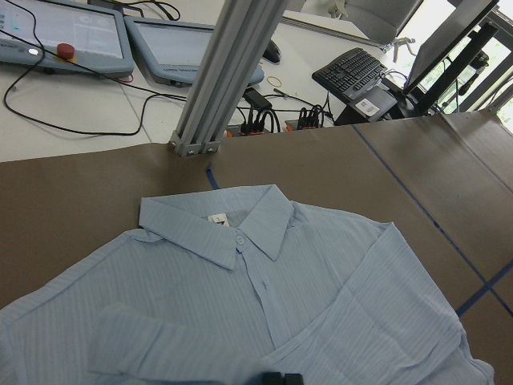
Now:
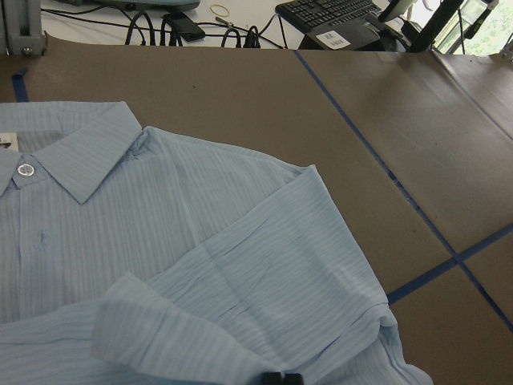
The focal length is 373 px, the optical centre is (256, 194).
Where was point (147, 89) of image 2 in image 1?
[278, 170]
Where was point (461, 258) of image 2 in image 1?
[490, 285]
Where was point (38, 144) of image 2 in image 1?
[237, 220]
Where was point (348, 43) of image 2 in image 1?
[377, 109]
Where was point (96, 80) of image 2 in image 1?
[248, 167]
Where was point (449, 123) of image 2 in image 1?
[463, 177]
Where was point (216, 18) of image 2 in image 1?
[274, 89]
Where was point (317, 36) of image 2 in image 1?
[356, 105]
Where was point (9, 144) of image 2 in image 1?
[223, 222]
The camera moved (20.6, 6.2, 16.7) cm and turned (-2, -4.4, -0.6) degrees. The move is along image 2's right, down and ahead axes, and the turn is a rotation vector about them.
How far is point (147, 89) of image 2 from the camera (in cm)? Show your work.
In image 1: (278, 170)
Lens distortion: small
Without the rotation = (278, 170) rotated by (2, 4.4, 0.6) degrees = (307, 157)
Shift in x = 307 - 147 = 160 px
Pixels from centre = 307 - 256 = 51 px
Depth = (focal length * move right - pixels from centre * move ahead) / shift = (373 * 20.6 - 51 * 16.7) / 160 = (7683.8 - 851.7) / 160 = 6832.1 / 160 = 42.7 cm
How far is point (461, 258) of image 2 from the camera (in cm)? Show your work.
In image 1: (490, 285)
Lens distortion: small
Without the rotation = (490, 285) rotated by (2, 4.4, 0.6) degrees = (529, 278)
Shift in x = 529 - 461 = 68 px
Pixels from centre = 529 - 256 = 273 px
Depth = (focal length * move right - pixels from centre * move ahead) / shift = (373 * 20.6 - 273 * 16.7) / 68 = (7683.8 - 4559.1) / 68 = 3124.7 / 68 = 46.0 cm
